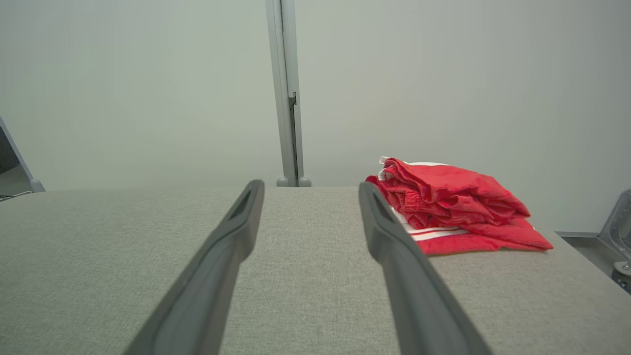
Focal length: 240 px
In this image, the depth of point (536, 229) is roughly 34 centimeters.
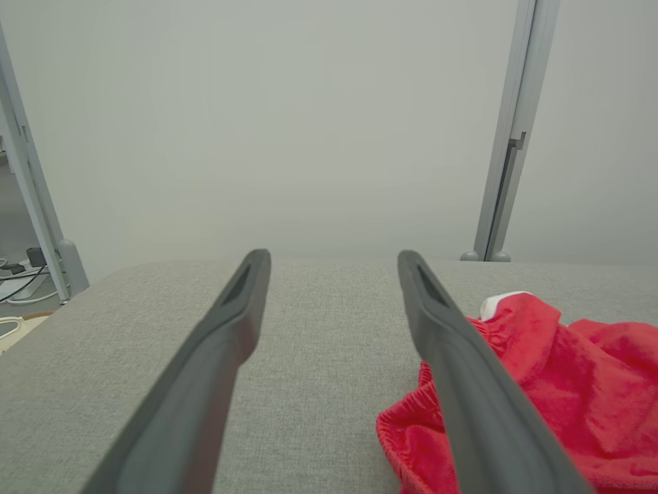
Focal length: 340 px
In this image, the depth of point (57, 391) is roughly 28 centimeters.
